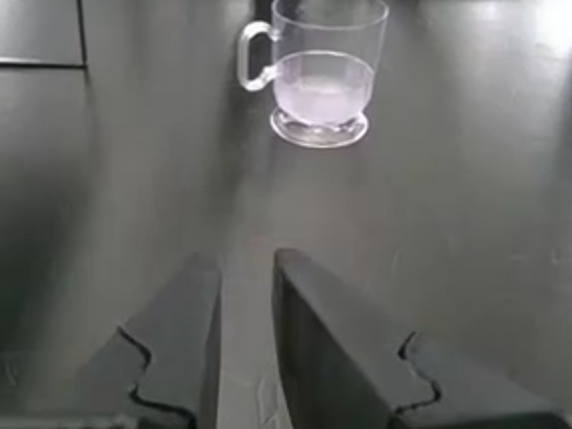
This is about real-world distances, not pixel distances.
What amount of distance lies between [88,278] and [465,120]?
28.9 centimetres

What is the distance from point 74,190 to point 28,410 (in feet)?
0.51

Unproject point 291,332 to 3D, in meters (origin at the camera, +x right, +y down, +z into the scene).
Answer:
(0.000, 0.017, 0.094)

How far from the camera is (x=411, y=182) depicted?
0.41 meters

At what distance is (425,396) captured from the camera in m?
0.06

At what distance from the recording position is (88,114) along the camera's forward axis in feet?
1.48

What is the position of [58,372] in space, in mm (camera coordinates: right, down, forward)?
(-100, 69, 276)

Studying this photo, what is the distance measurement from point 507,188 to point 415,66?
16.8 cm

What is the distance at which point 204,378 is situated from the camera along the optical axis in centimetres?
6.8

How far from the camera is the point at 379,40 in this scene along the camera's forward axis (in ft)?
1.37

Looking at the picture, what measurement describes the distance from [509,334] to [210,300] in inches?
10.19

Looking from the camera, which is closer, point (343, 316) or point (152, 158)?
point (343, 316)

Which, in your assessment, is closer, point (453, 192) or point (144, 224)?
point (144, 224)

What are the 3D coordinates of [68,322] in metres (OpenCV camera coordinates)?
(-0.104, 0.051, 0.299)

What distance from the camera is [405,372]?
6.9cm

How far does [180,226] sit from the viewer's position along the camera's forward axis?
1.182ft

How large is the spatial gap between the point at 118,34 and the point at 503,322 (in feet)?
1.35

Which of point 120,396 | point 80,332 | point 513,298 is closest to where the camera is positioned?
point 120,396

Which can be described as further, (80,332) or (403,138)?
(403,138)

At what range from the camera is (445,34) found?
594 millimetres

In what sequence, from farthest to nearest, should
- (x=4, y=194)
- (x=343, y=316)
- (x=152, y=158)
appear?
(x=152, y=158)
(x=4, y=194)
(x=343, y=316)

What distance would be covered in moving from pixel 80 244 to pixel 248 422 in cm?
13.9

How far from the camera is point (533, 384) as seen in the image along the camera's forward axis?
294mm
